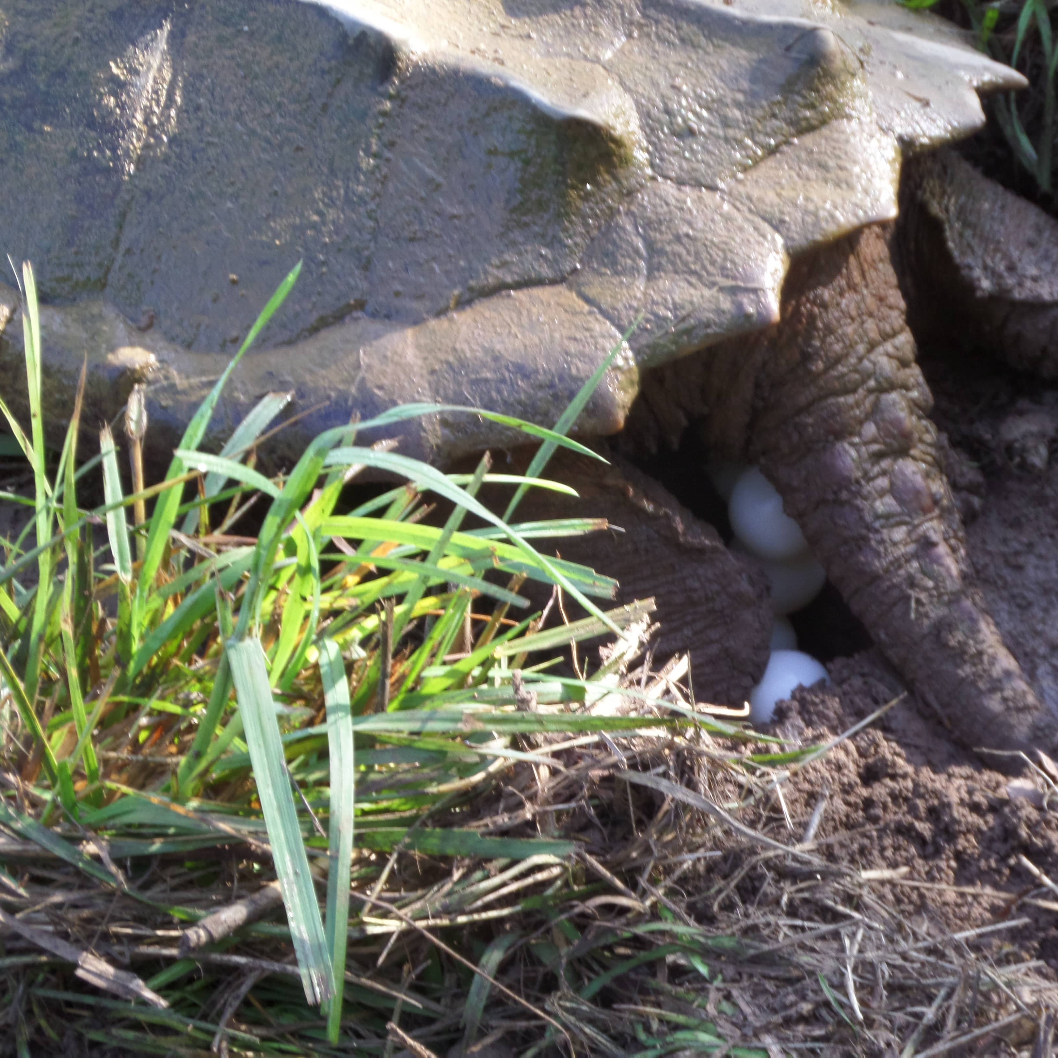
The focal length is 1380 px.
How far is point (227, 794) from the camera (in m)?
0.322
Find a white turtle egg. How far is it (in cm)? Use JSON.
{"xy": [763, 518], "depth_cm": 45.8}
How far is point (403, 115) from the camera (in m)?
0.398
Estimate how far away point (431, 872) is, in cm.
32.7
